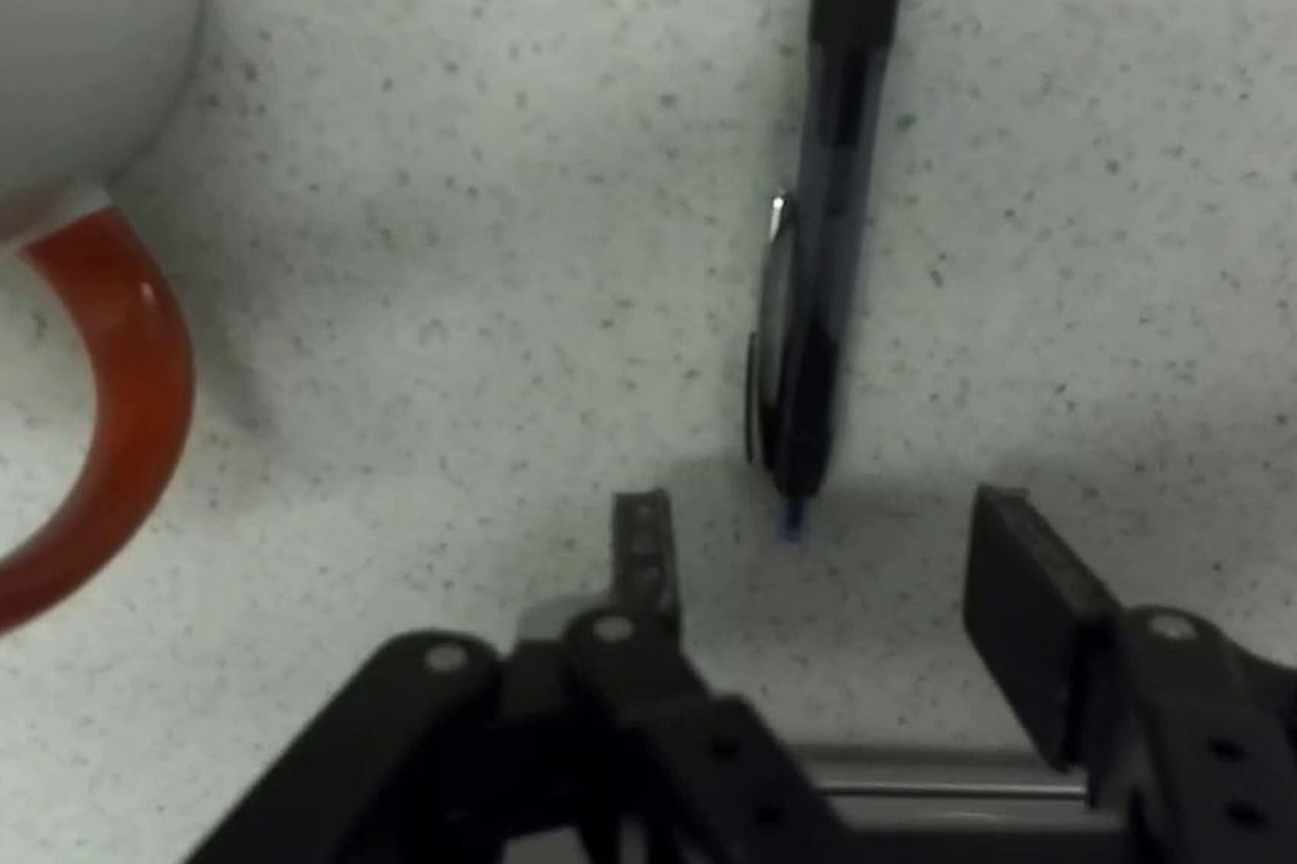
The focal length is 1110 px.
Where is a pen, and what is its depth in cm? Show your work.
Pixel: (834, 189)
Edge pixels: (779, 194), (866, 206)
Span in the image = √((866 - 779)² + (206 - 194)²) = 88 px
Real span ≈ 1.3 cm
Depth = focal length · real span / span in the image = 1110 · 1.3 / 88 = 16.4 cm
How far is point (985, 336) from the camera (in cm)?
17.6
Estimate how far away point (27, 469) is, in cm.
19.5
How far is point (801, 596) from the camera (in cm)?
20.1
